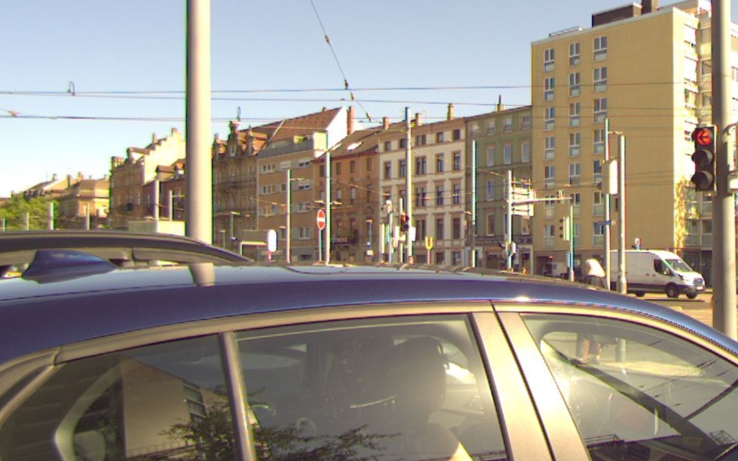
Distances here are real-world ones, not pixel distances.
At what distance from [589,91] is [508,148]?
1061 centimetres

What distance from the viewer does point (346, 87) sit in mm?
19950

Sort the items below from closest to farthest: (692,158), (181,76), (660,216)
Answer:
(181,76)
(692,158)
(660,216)

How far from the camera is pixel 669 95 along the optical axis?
2558 inches

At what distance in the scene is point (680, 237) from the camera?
65610 mm

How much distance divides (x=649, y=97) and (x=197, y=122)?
209ft

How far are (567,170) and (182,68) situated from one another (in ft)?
222

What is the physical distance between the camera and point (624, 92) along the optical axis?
2698 inches

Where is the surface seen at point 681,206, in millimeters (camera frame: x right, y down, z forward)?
(26874, -1998, 65943)

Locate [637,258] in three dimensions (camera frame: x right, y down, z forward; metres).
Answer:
(14.15, 1.38, 40.71)

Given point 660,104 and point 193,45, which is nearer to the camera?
point 193,45

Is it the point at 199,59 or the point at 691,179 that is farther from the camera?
the point at 691,179

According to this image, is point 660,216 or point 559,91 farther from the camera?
point 559,91

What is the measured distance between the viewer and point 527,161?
77.0m

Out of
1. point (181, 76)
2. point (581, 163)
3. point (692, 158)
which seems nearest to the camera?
point (181, 76)

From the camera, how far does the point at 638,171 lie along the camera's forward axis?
6708 cm

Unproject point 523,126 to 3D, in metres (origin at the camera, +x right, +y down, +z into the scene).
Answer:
(15.29, -9.83, 77.73)

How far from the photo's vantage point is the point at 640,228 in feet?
219

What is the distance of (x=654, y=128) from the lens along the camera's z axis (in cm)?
6596

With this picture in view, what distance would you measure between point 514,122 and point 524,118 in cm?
128

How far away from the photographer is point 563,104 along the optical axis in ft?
242

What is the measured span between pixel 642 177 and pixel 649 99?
6.37 meters

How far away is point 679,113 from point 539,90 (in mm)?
14792
